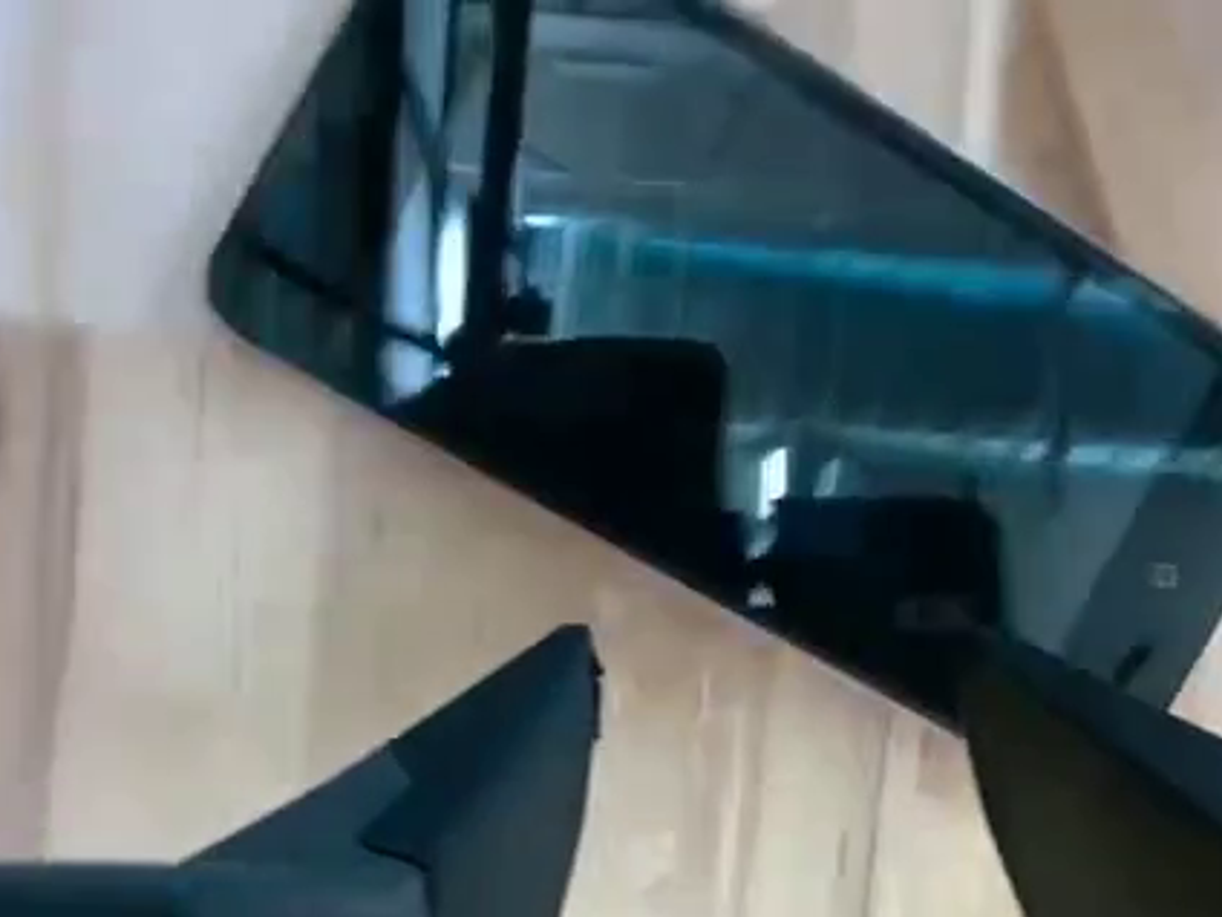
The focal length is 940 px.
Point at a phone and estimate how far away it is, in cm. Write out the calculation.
Position in the image: (600, 243)
Edges: (649, 560), (895, 116)
Apparent size = sqrt((895 - 649)^2 + (560 - 116)^2) = 508 px
Real size: about 7.5 cm
Distance = focal length * real size / apparent size = 940 * 7.5 / 508 = 13.9 cm
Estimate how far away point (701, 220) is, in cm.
13.5
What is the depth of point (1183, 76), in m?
0.150
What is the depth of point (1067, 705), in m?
0.083
